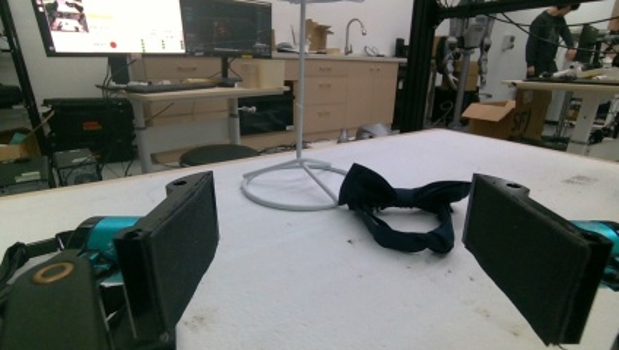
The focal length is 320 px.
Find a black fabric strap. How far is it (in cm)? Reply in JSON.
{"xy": [368, 193], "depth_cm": 29.1}
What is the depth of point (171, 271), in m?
0.07
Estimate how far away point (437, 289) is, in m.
0.20
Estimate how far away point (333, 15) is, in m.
3.16
